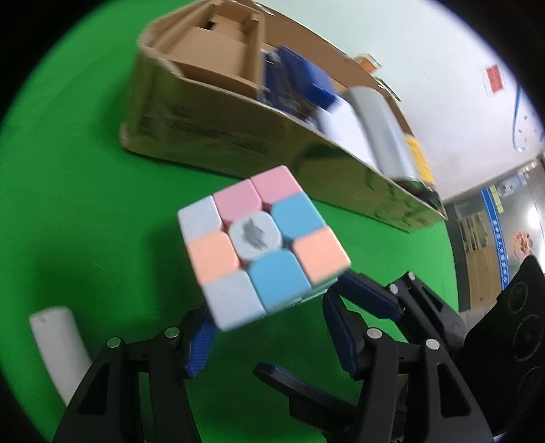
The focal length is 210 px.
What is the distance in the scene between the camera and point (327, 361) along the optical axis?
0.160 m

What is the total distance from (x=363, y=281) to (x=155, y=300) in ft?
0.406

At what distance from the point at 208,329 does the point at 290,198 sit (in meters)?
0.070

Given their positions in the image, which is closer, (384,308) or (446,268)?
(384,308)

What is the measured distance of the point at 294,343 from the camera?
148 mm

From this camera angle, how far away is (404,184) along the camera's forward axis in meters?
0.184

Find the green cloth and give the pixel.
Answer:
(85, 204)

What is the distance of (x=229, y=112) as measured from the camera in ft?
0.317

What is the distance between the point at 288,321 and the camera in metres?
0.150

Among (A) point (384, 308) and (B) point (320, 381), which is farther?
(B) point (320, 381)

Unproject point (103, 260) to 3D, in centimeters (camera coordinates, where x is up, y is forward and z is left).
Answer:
(-1.5, 9.4, 9.9)

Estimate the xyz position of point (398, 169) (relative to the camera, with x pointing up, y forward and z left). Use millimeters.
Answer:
(65, 175, -125)

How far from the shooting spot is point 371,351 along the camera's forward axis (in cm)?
6.4

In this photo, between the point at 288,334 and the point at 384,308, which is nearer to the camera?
the point at 384,308

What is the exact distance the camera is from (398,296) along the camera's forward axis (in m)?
0.107

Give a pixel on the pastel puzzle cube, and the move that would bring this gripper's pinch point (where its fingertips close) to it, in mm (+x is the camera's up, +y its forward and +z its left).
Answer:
(264, 244), offset (31, -49, 3)

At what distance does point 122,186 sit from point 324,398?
16.1 centimetres

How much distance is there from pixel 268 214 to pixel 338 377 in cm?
17.7

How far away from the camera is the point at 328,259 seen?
0.079 meters
